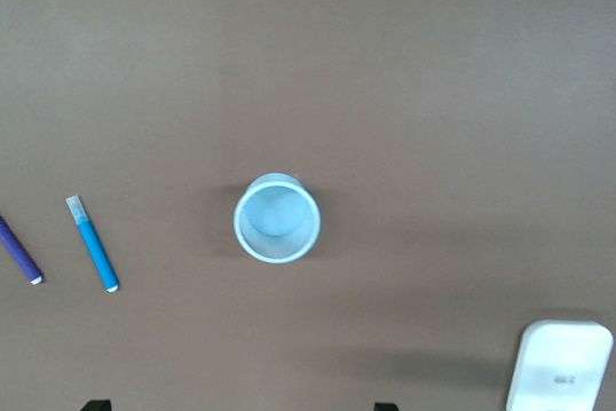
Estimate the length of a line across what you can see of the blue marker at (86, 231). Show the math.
Real size ~ 13.0 cm
Edge pixels: (71, 197), (114, 290)
Size in pixels = sqrt((114 - 71)**2 + (290 - 197)**2) = 102 px
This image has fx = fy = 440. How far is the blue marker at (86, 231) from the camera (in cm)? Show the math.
Distance from the camera = focal length * real size / size in pixels = 440 * 13.0 / 102 = 56.1 cm
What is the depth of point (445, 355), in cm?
63.0
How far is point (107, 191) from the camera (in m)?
0.557
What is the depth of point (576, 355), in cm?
61.2
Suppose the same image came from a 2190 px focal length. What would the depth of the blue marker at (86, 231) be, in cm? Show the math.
Distance from the camera = focal length * real size / size in pixels = 2190 * 13.0 / 102 = 279.1 cm
